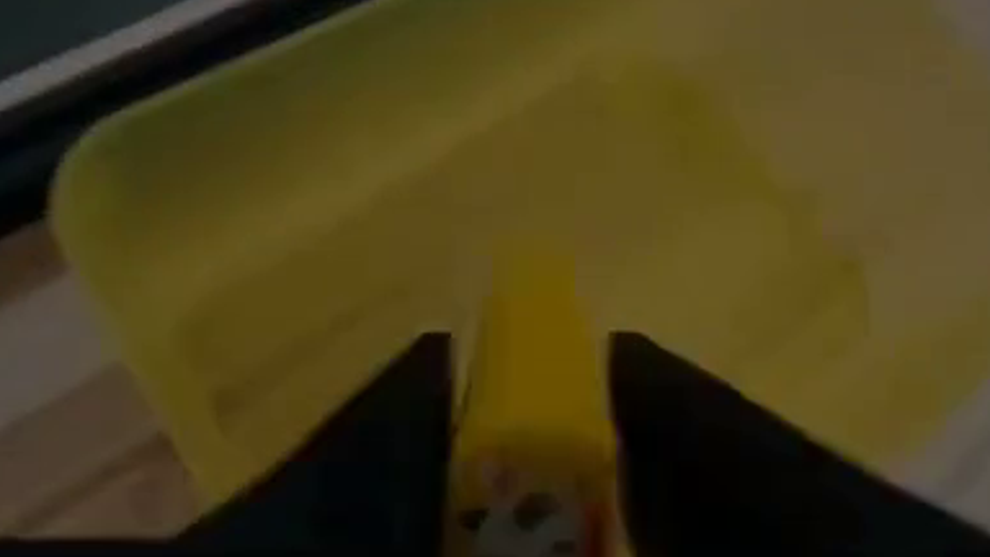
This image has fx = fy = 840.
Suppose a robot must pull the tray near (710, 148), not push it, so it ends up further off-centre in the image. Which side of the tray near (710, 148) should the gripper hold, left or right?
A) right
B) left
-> A)
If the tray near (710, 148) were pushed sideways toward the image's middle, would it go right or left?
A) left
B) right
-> A)
